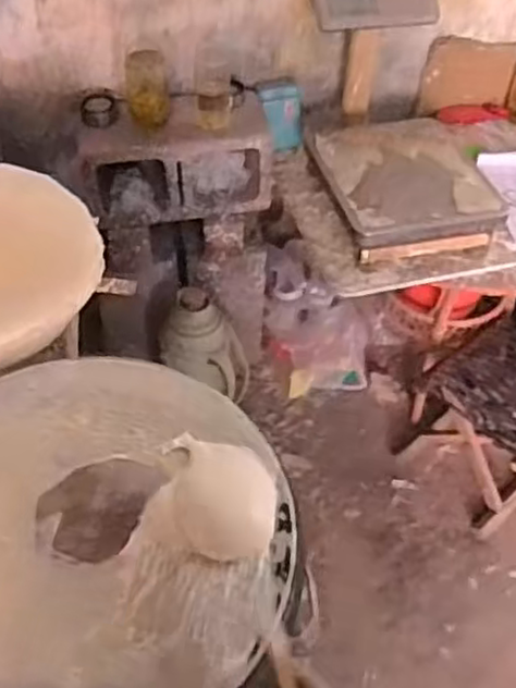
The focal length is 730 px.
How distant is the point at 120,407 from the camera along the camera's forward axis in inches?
30.59

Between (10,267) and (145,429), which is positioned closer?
(145,429)

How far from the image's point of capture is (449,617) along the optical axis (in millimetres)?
1595

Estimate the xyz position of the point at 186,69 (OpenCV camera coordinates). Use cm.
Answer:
(-15.4, -59.8, 152.9)

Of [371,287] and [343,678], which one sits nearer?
[371,287]

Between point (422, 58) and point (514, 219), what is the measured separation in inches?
17.62

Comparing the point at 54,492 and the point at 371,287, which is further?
the point at 371,287

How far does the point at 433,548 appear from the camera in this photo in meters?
1.70

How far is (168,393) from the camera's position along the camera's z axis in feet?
2.60

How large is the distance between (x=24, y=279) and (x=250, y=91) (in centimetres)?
81.7

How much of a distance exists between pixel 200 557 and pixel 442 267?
922mm

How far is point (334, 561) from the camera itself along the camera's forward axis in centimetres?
175.5

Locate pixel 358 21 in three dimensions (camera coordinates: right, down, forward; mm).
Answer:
(205, -654, 1437)

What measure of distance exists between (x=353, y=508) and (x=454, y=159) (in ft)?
2.74

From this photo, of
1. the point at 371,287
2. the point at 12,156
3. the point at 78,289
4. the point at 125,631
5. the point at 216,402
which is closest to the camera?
the point at 125,631

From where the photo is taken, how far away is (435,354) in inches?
66.71

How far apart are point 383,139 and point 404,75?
0.805 feet

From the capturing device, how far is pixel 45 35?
4.661ft

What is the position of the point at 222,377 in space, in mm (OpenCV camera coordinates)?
(-80, 69, 1623)

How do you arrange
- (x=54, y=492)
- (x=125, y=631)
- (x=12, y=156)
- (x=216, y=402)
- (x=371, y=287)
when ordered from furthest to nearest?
(x=12, y=156), (x=371, y=287), (x=216, y=402), (x=54, y=492), (x=125, y=631)

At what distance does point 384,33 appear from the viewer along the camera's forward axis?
60.95 inches

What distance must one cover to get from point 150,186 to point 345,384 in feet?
2.28

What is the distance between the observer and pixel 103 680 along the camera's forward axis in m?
0.59
